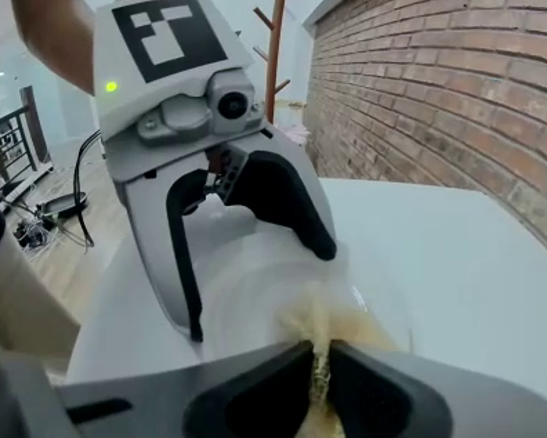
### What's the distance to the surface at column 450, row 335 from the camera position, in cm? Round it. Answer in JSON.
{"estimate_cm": 11}

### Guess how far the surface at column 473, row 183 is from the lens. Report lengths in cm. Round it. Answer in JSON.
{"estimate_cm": 34}

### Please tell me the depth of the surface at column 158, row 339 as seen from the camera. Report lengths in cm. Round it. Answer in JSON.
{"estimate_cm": 13}

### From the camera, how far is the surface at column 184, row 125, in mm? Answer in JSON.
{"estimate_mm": 113}

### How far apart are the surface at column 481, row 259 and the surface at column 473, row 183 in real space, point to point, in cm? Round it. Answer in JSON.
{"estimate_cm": 30}

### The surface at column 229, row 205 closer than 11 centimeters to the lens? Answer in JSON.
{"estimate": false}

